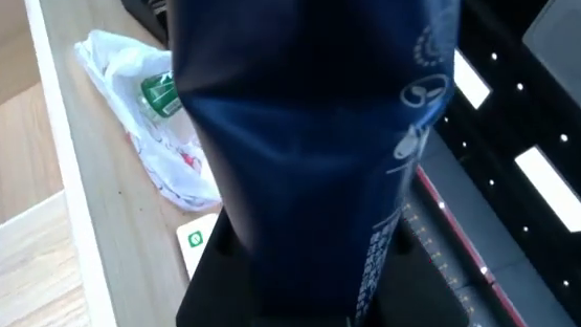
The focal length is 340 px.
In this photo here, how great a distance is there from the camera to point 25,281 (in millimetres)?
295

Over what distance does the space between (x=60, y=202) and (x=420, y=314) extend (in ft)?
1.11

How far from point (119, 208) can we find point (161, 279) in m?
0.09

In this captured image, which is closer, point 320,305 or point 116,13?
point 320,305

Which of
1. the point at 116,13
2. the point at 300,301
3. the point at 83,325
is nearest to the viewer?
the point at 300,301

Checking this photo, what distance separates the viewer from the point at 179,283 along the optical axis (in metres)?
0.39

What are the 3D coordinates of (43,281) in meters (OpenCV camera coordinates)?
(-0.215, 0.103, 0.291)

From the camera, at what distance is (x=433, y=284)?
0.07 metres

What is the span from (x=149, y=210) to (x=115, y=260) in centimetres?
10.3

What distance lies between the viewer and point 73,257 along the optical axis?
291 mm

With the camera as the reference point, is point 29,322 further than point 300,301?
Yes

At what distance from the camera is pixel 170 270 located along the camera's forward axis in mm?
383

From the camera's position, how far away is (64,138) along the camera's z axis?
330 mm

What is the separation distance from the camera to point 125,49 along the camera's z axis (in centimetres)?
48.9

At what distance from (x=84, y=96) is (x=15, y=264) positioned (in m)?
0.20

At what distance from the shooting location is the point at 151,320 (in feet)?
1.02

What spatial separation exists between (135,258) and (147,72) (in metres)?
0.34

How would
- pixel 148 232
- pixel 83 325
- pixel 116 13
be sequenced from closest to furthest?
pixel 83 325 < pixel 148 232 < pixel 116 13

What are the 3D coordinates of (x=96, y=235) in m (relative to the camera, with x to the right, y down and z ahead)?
(-0.174, 0.064, 0.302)

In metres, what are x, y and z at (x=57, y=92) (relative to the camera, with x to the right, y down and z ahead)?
(-0.247, -0.075, 0.356)

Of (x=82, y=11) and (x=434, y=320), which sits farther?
(x=82, y=11)

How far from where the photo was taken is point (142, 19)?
84.9 cm

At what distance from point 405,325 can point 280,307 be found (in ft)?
0.08
